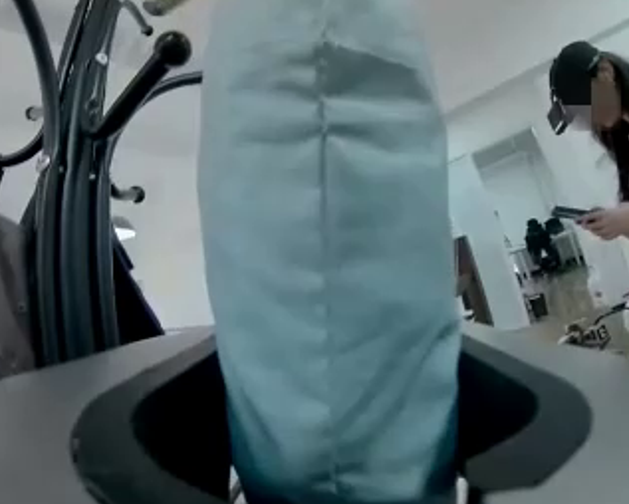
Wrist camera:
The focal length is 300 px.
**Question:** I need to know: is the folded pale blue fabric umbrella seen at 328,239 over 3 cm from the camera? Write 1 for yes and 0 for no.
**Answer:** 1

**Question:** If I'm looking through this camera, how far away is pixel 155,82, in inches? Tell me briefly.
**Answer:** The camera sees pixel 155,82 at a depth of 6 in.

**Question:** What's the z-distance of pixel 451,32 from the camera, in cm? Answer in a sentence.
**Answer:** The estimated depth of pixel 451,32 from the camera is 185 cm.

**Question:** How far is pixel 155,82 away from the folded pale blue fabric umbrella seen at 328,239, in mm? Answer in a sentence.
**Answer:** The folded pale blue fabric umbrella seen at 328,239 lies at a distance from pixel 155,82 of about 156 mm.

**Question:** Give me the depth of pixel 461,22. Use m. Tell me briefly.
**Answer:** From the lens, pixel 461,22 is about 1.79 m away.

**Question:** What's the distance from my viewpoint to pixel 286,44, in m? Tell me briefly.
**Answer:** Pixel 286,44 appears at a camera distance of 0.06 m.

